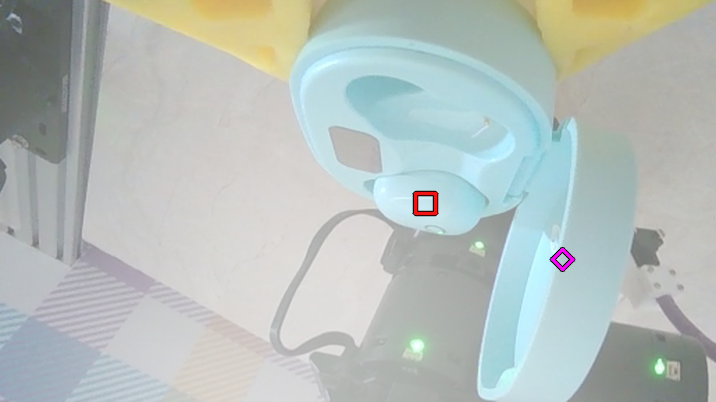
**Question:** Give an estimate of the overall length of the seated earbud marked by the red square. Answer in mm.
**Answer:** 20 millimetres

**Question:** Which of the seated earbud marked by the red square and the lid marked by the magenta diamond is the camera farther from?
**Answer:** the seated earbud

